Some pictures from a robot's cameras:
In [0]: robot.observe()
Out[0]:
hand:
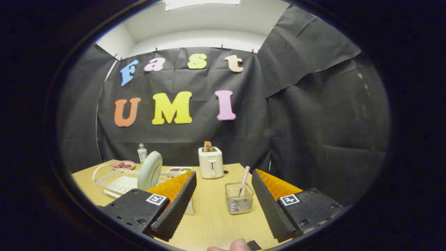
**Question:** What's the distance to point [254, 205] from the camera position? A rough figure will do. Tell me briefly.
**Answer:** Maybe 12 in.

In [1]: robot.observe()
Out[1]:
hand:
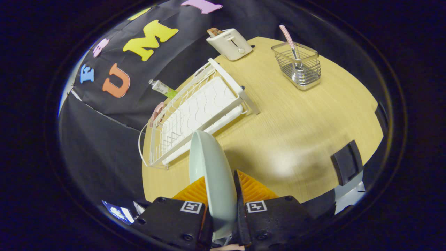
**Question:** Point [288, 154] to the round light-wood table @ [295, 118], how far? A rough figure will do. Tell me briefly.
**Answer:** They're about 3 in apart.

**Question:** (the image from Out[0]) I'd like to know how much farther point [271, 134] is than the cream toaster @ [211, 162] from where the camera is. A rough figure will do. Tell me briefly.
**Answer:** Depth difference is 19 in.

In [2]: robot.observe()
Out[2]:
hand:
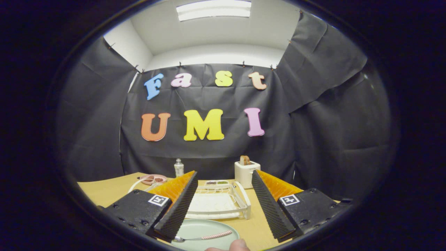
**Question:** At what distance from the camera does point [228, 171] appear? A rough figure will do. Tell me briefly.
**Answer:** Looks like 35 in.

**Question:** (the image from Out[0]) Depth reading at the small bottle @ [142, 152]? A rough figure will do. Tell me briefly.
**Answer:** It's roughly 21 in from the lens.

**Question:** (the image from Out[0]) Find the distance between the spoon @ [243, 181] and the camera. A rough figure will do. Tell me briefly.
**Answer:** Its depth is about 13 in.

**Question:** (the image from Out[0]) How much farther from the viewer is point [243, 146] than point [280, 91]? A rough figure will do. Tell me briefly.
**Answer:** Around 7 in deeper.

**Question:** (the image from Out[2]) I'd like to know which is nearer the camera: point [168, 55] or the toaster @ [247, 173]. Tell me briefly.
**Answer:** That's the toaster @ [247, 173].

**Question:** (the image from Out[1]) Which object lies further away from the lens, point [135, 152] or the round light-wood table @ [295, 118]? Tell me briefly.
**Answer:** Point [135, 152] is further away.

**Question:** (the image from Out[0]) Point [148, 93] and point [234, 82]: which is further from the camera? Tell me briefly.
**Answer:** It would be point [234, 82].

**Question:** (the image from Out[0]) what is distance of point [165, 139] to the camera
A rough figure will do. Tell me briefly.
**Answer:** 32 in from the camera.

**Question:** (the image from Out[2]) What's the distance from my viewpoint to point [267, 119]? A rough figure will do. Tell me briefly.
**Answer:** Approximately 42 in.

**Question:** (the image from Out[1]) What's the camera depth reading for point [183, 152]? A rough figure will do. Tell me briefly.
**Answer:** Around 13 in.

